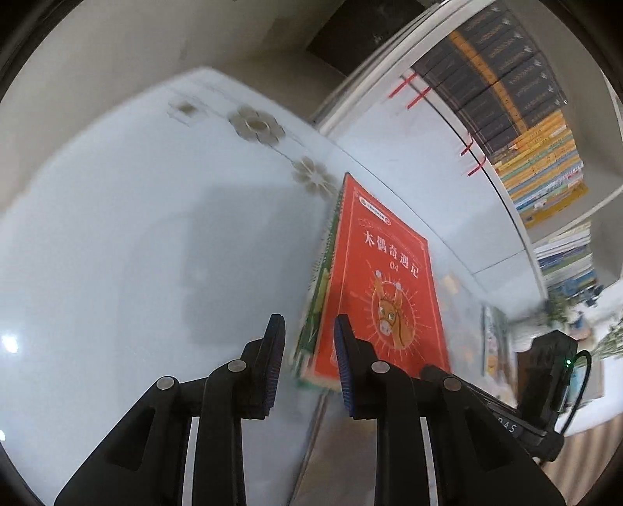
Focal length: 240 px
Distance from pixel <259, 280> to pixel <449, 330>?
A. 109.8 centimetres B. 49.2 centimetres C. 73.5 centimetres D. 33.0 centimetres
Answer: D. 33.0 centimetres
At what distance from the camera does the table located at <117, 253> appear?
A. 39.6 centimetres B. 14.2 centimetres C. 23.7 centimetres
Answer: B. 14.2 centimetres
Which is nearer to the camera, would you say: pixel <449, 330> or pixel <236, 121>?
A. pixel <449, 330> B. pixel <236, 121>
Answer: B. pixel <236, 121>
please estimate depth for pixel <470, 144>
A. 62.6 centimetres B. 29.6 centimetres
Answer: B. 29.6 centimetres
